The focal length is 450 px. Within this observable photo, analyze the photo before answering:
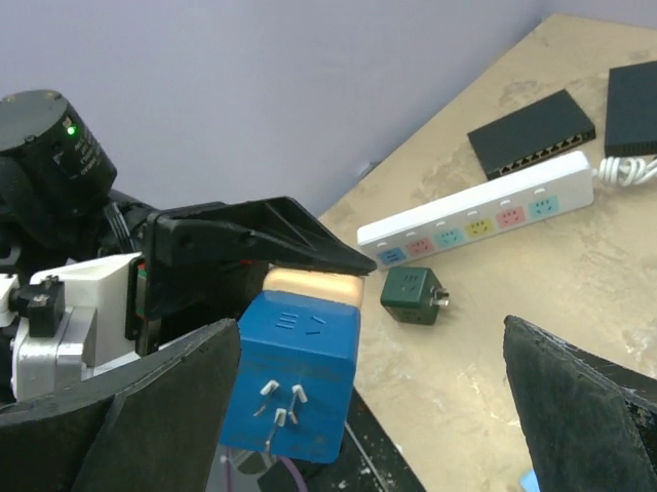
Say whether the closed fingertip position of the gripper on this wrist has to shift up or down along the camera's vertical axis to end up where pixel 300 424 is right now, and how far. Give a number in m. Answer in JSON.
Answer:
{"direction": "down", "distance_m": 0.054}

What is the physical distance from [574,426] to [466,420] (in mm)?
420

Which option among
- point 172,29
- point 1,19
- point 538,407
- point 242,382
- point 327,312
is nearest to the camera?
point 538,407

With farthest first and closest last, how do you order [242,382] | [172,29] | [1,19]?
[172,29], [1,19], [242,382]

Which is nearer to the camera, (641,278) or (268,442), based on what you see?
(268,442)

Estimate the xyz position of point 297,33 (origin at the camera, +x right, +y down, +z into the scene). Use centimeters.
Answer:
(-4.4, -30.8, 65.5)

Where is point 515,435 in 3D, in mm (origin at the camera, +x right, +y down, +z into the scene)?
(191, 193, 433)

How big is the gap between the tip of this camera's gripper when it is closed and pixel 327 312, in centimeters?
8.8

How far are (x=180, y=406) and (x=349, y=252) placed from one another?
0.596ft

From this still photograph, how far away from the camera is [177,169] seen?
684mm

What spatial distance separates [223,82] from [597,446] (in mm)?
659

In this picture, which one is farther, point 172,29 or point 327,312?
point 172,29

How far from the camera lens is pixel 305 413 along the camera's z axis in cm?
20.3

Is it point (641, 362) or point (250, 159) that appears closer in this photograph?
point (641, 362)

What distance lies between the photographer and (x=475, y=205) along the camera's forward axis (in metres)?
0.532

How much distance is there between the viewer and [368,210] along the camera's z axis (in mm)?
742

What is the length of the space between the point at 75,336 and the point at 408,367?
412 millimetres

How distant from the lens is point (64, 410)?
0.237 ft

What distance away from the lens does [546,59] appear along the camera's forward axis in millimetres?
727

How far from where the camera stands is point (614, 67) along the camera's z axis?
0.609 m

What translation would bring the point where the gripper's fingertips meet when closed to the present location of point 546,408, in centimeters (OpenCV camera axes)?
(4.0, 1.2, -4.4)

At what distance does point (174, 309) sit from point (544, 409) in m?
0.203

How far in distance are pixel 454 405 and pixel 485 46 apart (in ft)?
2.140

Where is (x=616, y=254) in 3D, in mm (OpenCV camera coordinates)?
(333, 10, 482)

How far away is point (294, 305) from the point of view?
0.774 feet

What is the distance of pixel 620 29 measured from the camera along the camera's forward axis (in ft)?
2.227

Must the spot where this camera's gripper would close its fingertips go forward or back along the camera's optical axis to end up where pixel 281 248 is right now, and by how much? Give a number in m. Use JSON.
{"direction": "forward", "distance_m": 0.106}
